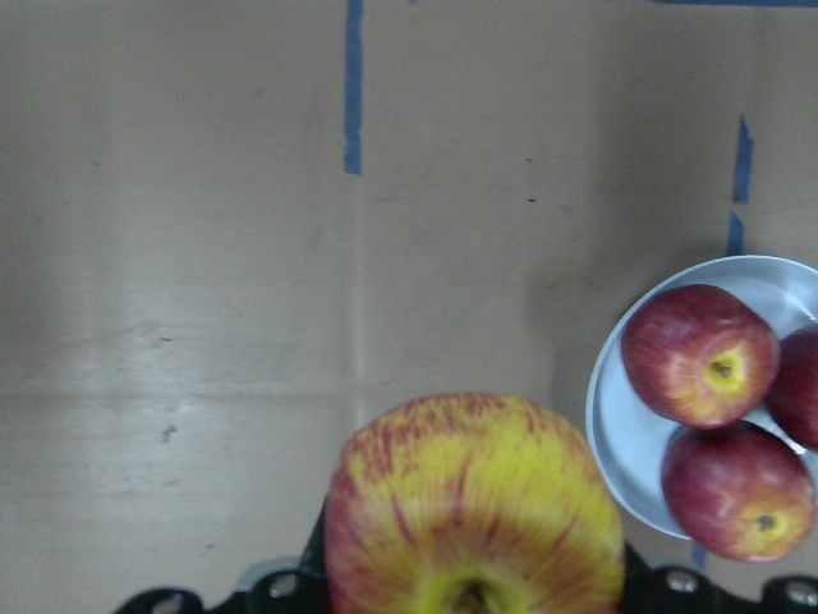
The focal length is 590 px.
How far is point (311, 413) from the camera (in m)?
0.373
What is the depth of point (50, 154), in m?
0.343
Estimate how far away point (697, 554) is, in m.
0.397
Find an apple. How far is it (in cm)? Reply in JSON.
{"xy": [469, 504], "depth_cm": 11.1}
